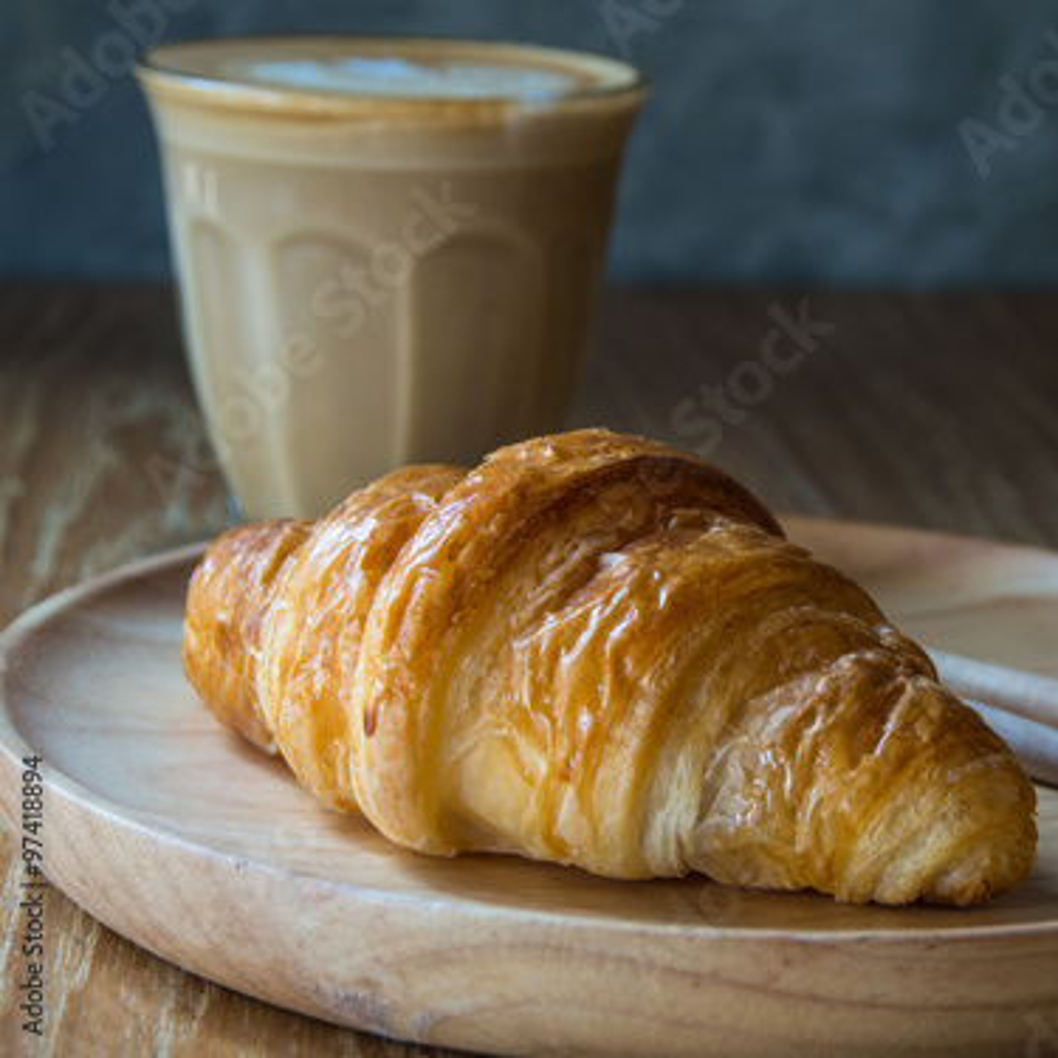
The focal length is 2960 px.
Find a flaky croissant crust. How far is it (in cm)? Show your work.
Location: (607, 678)
Opposite edges: (201, 576), (1031, 797)
Apparent size = √((1031 − 201)² + (797 − 576)²) = 859 px
Physical size ≈ 13.0 cm
Distance from the camera = focal length × physical size ÷ apparent size = 2960 × 13.0 ÷ 859 = 44.8 cm
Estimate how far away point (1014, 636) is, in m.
0.557
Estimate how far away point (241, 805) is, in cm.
46.6
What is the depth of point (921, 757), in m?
0.440
